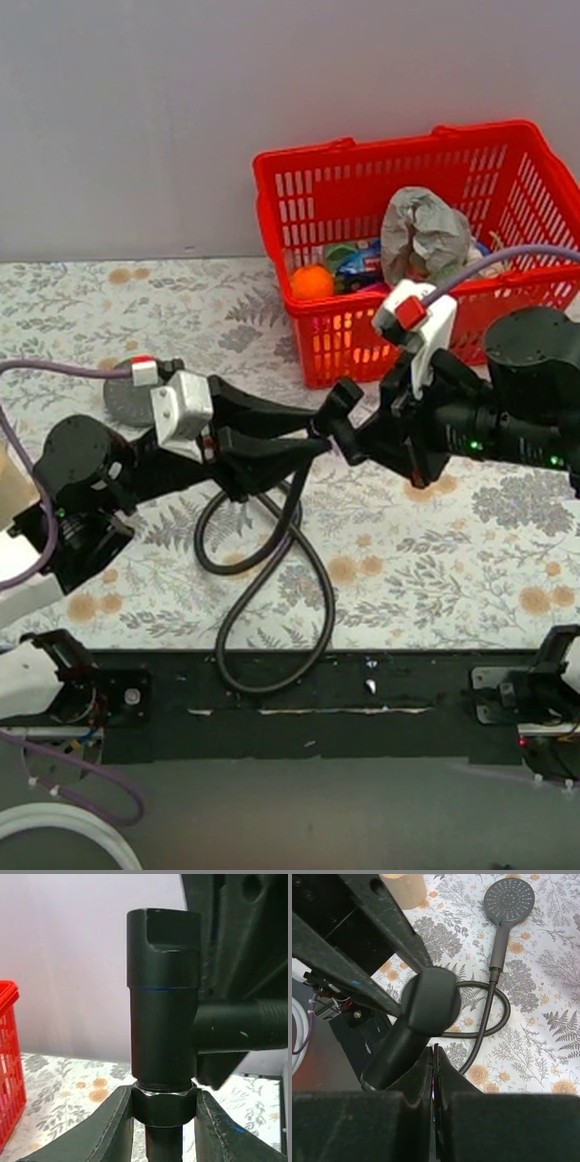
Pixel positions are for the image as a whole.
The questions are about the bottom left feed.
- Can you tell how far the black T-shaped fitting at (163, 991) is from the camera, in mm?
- 123 millimeters from the camera.
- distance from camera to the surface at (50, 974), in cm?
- Roughly 82.1 centimeters.
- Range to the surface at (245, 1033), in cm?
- It's roughly 13.5 centimeters from the lens.
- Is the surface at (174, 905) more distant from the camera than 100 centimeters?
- no
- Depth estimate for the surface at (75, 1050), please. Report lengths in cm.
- The camera is 90.5 centimeters from the surface at (75, 1050).
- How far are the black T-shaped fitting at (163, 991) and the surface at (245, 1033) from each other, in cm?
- About 3.6 centimeters apart.
